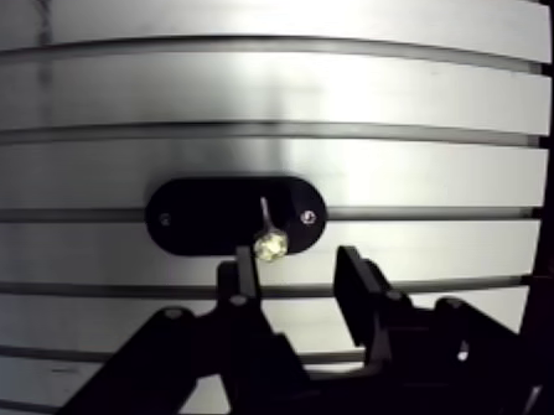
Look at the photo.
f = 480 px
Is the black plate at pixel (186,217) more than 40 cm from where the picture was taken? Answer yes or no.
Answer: no
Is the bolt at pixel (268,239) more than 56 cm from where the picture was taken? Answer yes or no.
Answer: no
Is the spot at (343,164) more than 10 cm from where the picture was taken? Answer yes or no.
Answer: yes
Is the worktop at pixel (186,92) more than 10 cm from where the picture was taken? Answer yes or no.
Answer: yes
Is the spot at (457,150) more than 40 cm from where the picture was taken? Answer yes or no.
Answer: no
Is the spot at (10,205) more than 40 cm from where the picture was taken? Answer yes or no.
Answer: no
